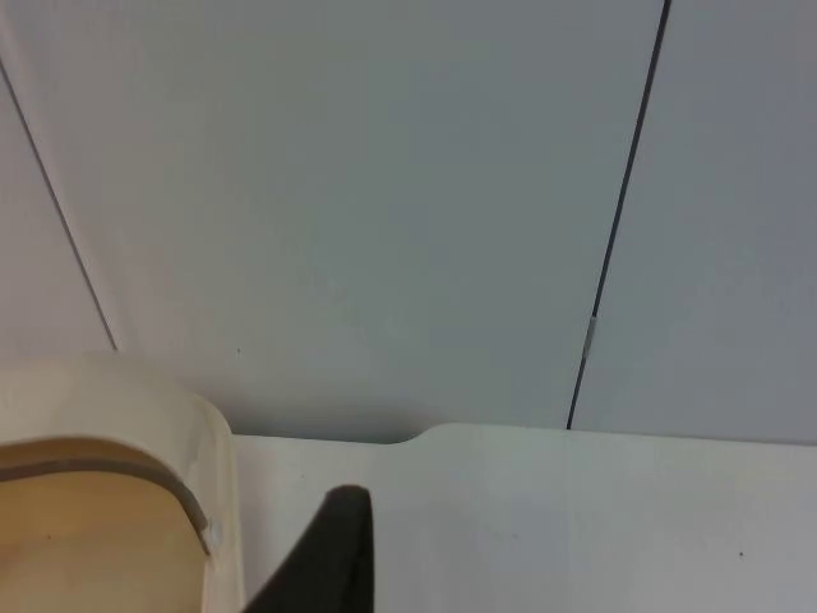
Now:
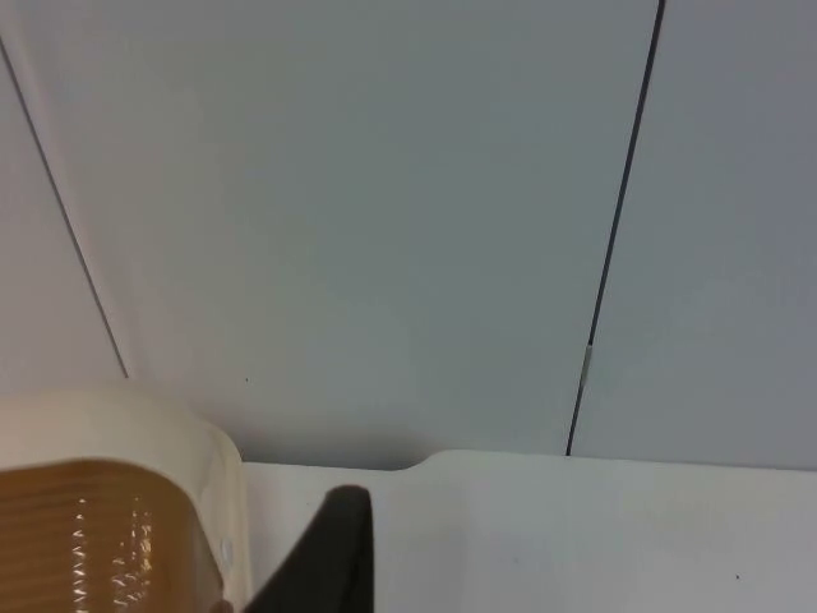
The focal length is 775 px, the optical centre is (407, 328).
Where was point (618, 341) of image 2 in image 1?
[621, 314]
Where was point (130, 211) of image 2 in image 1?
[115, 173]
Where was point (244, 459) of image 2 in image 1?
[234, 431]
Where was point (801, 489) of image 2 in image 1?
[803, 466]
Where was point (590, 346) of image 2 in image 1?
[594, 318]
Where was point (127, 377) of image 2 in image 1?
[114, 346]
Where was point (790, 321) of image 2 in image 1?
[799, 294]
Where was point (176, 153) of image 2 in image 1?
[162, 113]
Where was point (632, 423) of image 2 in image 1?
[633, 397]
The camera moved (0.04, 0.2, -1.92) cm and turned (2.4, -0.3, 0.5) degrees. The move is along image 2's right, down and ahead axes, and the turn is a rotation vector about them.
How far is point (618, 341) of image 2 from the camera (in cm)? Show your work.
Match in image 1: (621, 314)
Lens distortion: small
Corrected for the turn = (621, 314) rotated by (-2.4, 0.3, -0.5) degrees = (625, 345)
Shift in x = 625 − 618 = 7 px, too small to triangulate
Estimated depth ≈ 61.1 cm
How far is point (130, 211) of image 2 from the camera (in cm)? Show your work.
Match in image 1: (115, 173)
Lens distortion: small
Corrected for the turn = (115, 173) rotated by (-2.4, 0.3, -0.5) degrees = (121, 209)
Shift in x = 121 − 130 = -9 px, too small to triangulate
Estimated depth ≈ 56.5 cm
